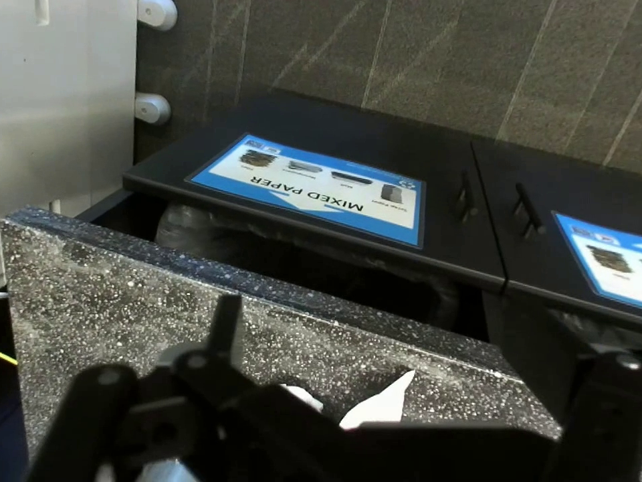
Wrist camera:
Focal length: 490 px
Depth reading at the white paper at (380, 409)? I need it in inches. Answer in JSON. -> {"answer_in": 15.1}
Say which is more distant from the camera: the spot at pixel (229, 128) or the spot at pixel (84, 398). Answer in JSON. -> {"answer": "spot at pixel (229, 128)"}
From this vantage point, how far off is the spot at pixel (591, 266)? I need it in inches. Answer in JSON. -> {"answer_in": 24.3}
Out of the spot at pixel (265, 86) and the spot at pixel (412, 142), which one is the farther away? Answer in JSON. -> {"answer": "spot at pixel (265, 86)"}
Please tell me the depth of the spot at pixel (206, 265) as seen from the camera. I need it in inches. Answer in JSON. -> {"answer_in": 16.3}
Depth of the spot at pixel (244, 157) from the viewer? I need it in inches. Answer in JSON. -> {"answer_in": 27.3}
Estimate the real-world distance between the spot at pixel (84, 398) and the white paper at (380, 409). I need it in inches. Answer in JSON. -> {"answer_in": 12.5}
